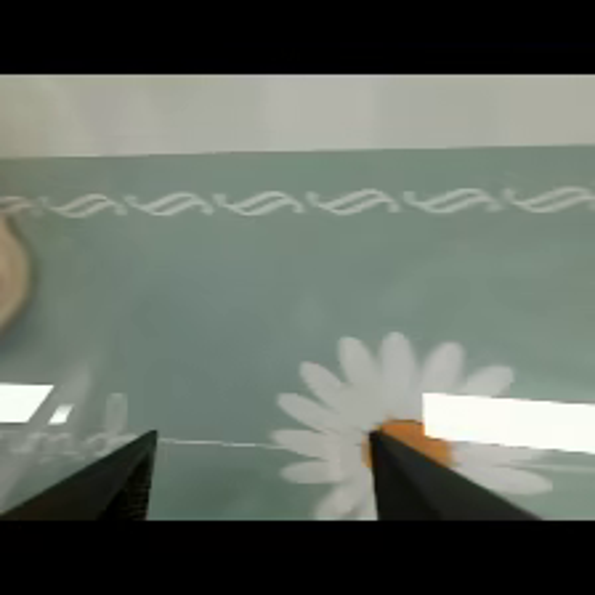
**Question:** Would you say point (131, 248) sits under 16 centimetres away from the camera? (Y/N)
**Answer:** N

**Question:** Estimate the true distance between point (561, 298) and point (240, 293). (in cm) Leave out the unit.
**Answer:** 13.1

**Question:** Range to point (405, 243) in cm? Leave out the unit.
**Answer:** 24.5

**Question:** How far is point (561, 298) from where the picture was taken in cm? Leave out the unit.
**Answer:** 24.5

